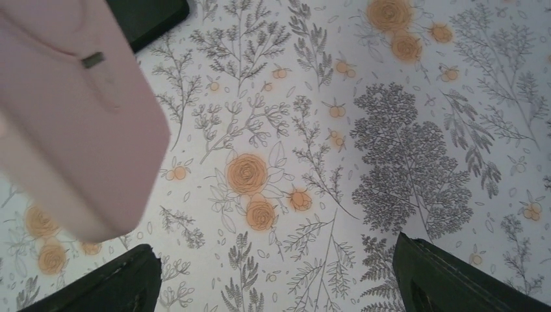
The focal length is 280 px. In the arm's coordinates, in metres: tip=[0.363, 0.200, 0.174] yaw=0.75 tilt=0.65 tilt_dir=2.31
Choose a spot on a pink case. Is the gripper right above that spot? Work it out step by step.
Pink case: at (85, 134)
Where the gripper would land: (282, 231)
Error right in the image ≈ -0.050 m
Error up in the image ≈ 0.034 m
Image right, in the arm's axes = (cos(yaw), sin(yaw)) = (cos(0.75), sin(0.75)) = (0.732, 0.682)
Image up, in the arm's axes = (-sin(yaw), cos(yaw)) = (-0.682, 0.732)
Move = error right · image right + error up · image up = -0.050 · (0.732, 0.682) + 0.034 · (-0.682, 0.732) = (-0.060, -0.009) m
Target = tip + move = (0.363, 0.200) + (-0.060, -0.009) = (0.303, 0.191) m
Length of the move = √((-0.060)² + (-0.009)²) = 0.061 m
Lined up (within 0.02 m)? 0.061 ≥ 0.02, so no
